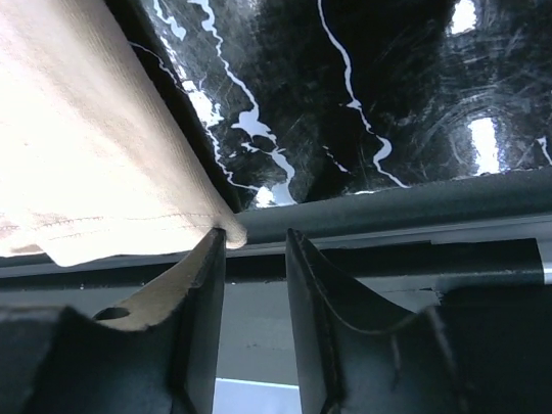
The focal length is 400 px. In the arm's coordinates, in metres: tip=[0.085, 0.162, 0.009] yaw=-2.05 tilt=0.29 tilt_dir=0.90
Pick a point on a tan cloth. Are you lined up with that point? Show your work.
Tan cloth: pixel (61, 156)
Spot straight below the gripper: (267, 204)
Offset right in the picture ≈ -0.067 m
Offset up in the picture ≈ 0.029 m
Picture right, in the arm's axes = (cos(yaw), sin(yaw)) = (cos(-2.05), sin(-2.05)) = (-0.461, -0.887)
Picture up, in the arm's axes = (-sin(yaw), cos(yaw)) = (0.887, -0.461)
Move = offset right × picture right + offset up × picture up = -0.067 × (-0.461, -0.887) + 0.029 × (0.887, -0.461) = (0.057, 0.046) m
Target = tip + move = (0.085, 0.162) + (0.057, 0.046) = (0.142, 0.208) m
Length of the move = √(0.057² + 0.046²) = 0.073 m
Lined up (within 0.02 m)? 0.073 ≥ 0.02, so no
